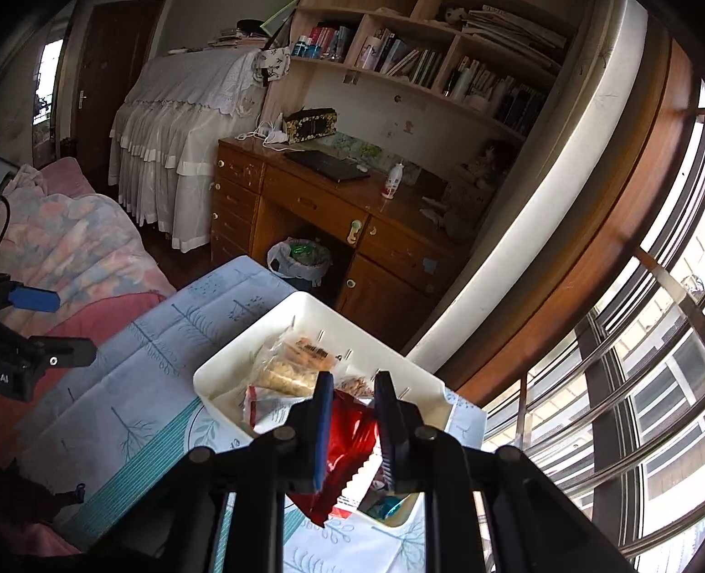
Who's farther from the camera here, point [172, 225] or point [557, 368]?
Point [172, 225]
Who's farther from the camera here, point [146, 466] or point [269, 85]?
Point [269, 85]
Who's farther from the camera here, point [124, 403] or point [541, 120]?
Point [541, 120]
